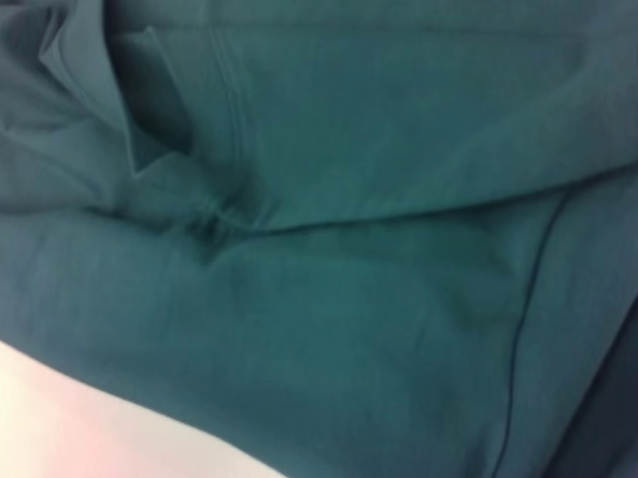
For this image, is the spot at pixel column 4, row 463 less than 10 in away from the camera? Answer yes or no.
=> no
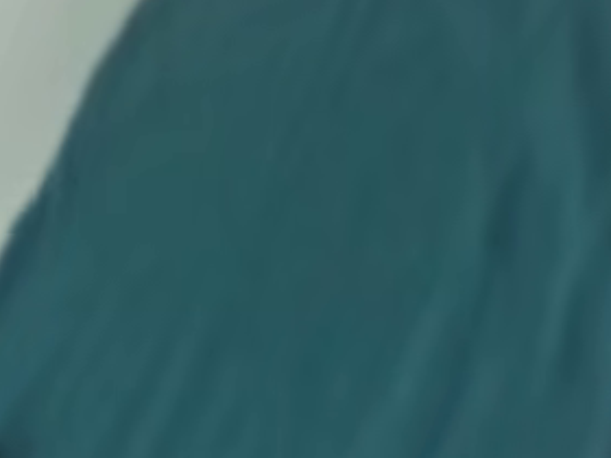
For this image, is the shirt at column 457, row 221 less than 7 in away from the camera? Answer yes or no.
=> no
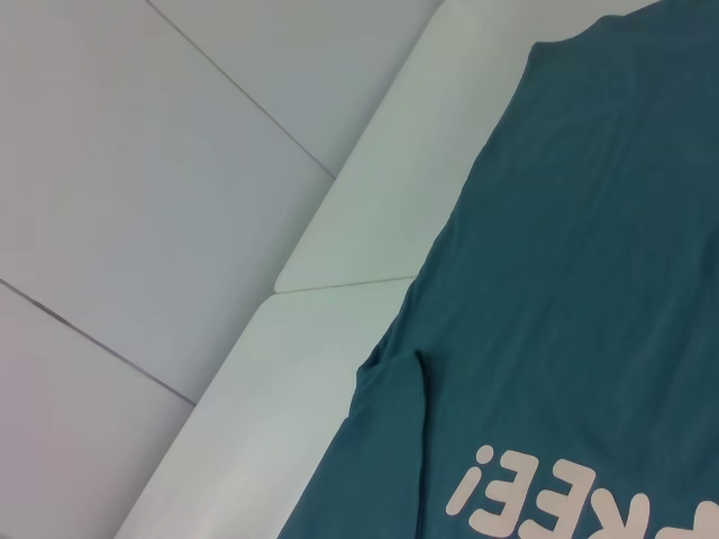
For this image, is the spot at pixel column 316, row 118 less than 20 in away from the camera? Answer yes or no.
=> no
